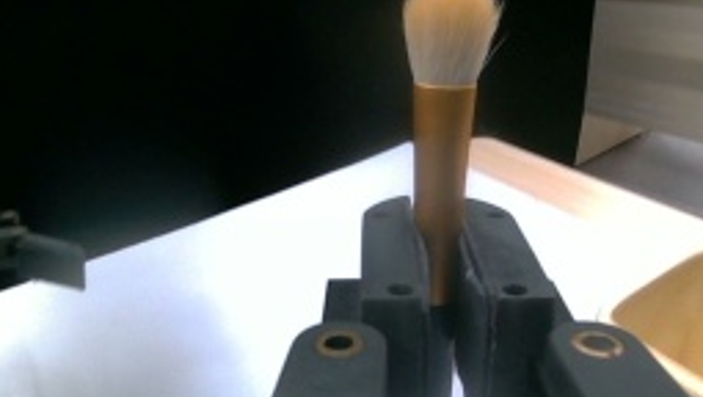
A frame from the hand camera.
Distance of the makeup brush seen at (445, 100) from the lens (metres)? ~0.083 metres.
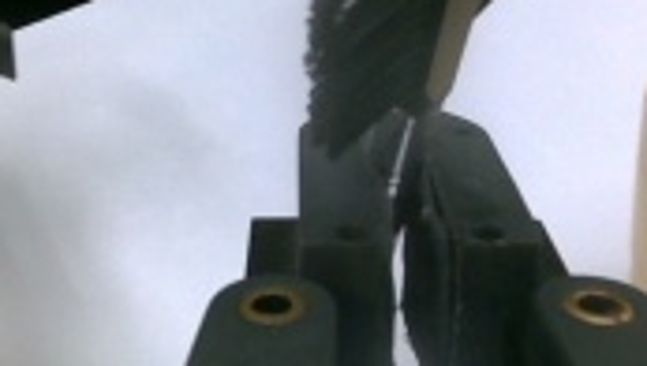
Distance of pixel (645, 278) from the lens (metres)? ~0.271 metres.
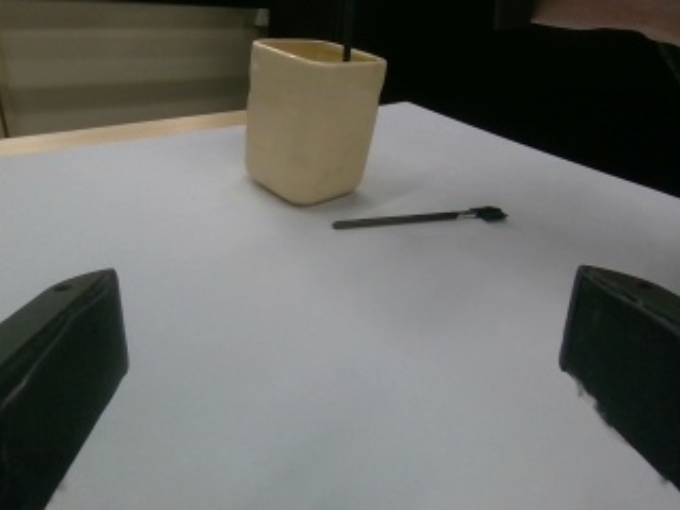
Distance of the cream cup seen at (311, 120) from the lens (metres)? ~0.324 metres.
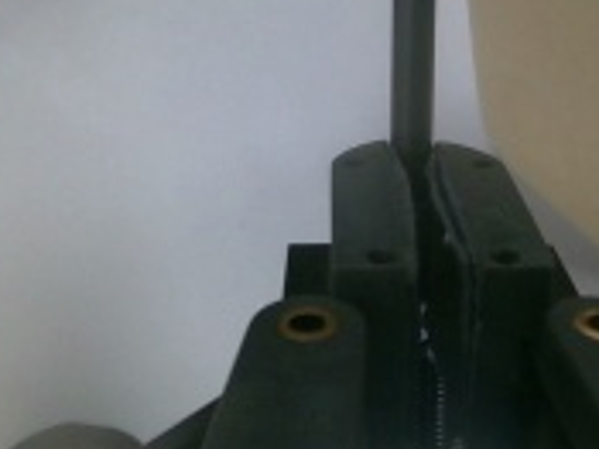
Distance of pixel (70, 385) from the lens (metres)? ~0.239 metres.
